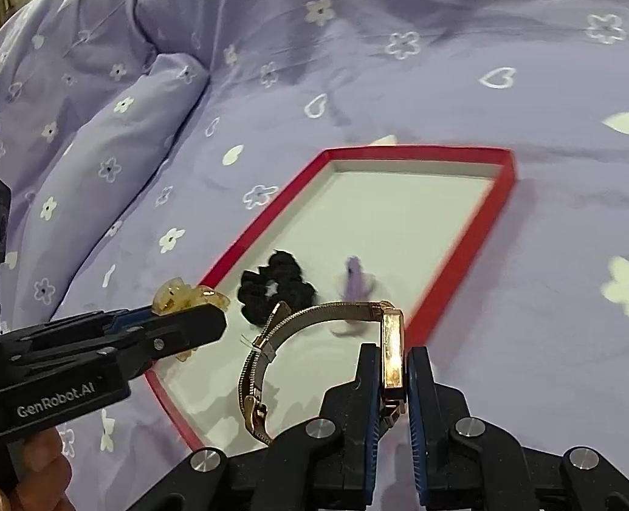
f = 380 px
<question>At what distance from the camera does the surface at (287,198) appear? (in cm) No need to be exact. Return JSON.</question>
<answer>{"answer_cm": 38}</answer>
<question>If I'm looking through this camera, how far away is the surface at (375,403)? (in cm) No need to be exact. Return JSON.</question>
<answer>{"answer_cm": 9}</answer>
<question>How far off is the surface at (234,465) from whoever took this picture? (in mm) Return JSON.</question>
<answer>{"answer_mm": 72}</answer>
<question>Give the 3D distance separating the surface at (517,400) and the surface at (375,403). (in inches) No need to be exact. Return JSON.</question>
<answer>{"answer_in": 4}</answer>
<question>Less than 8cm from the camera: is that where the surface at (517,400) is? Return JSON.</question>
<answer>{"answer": false}</answer>
